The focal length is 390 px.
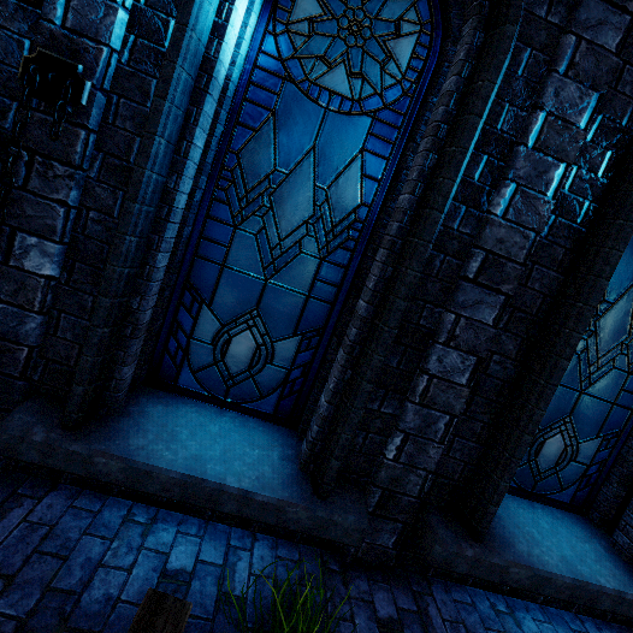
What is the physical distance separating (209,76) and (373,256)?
64.0 inches

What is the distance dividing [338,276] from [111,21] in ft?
7.07

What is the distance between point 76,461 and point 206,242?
1.69 m

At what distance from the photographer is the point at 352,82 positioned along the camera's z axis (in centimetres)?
278

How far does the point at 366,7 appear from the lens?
8.77ft

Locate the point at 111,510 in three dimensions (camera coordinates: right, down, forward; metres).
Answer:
(-1.46, 1.38, 2.83)

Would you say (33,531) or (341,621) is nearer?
(33,531)

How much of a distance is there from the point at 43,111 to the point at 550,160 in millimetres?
3232

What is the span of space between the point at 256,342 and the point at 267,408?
591 mm

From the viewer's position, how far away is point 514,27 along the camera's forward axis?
2.16m

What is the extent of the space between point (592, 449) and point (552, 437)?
1.44ft

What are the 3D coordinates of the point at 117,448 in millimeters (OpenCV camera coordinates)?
(-1277, 843, 2533)

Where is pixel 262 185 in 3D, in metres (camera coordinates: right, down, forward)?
(-0.40, -1.00, 2.90)

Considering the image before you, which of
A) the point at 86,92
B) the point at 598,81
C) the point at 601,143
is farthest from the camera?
the point at 601,143

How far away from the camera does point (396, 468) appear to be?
2993mm

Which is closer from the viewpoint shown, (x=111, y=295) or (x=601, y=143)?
(x=111, y=295)

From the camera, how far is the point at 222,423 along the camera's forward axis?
3119 mm

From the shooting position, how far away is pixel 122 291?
2429mm

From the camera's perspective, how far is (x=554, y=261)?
2.78m

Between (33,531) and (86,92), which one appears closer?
(86,92)

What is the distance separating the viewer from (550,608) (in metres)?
3.48

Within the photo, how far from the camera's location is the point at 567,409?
3521mm

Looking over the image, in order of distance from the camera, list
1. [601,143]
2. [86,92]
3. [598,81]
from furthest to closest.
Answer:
1. [601,143]
2. [598,81]
3. [86,92]
